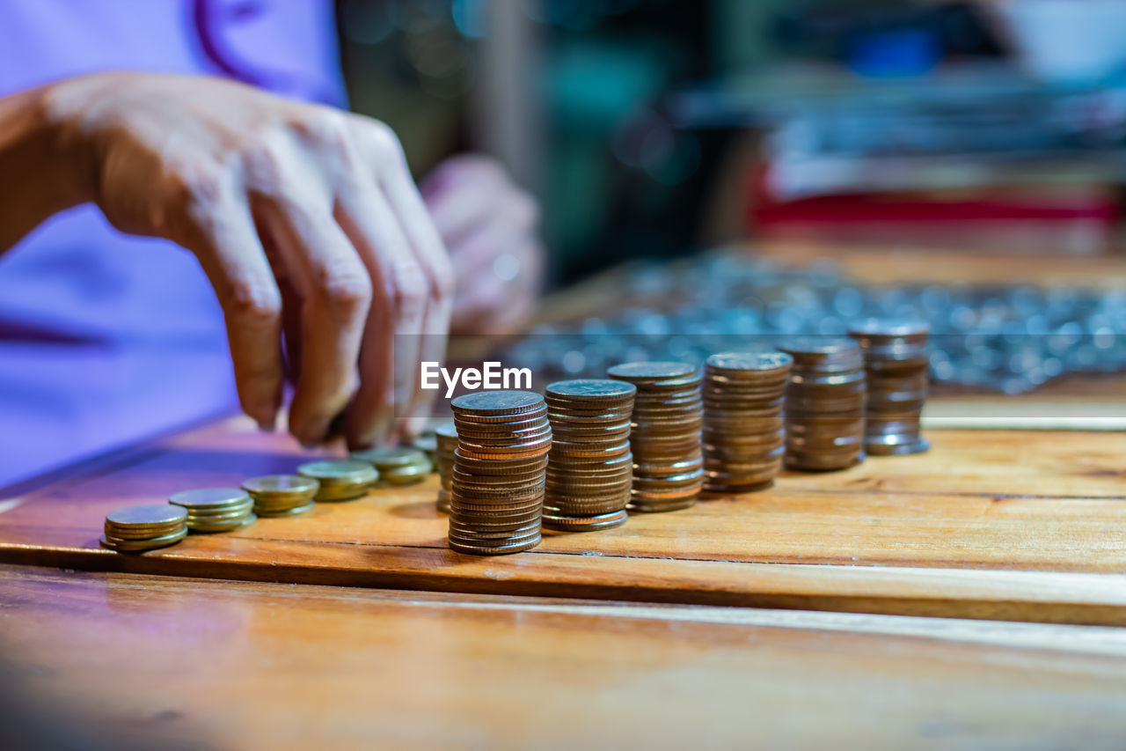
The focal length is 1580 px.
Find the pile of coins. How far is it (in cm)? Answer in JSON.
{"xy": [498, 472], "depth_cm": 33.1}
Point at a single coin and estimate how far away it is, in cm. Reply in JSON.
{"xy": [590, 389], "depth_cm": 34.9}
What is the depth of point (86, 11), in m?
0.518
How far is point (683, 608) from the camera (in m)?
0.308
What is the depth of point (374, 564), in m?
0.327
